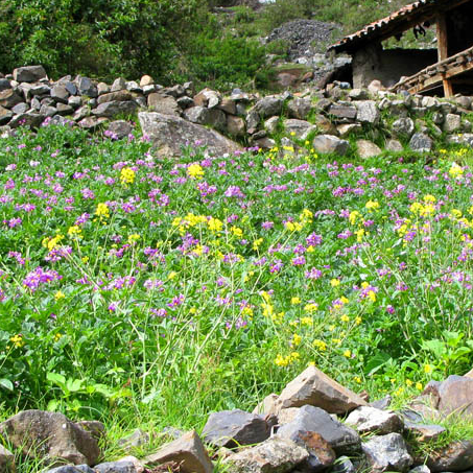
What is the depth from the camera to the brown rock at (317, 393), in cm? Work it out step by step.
Edge pixels: (281, 392), (367, 404)
Physical size across the view ≈ 32.4 cm
Size in the image = √((367 − 281)² + (404 − 392)²) = 87 px
Focal length ≈ 870 px
Depth = focal length × physical size ÷ size in the image = 870 × 32.4 ÷ 87 = 324.0 cm
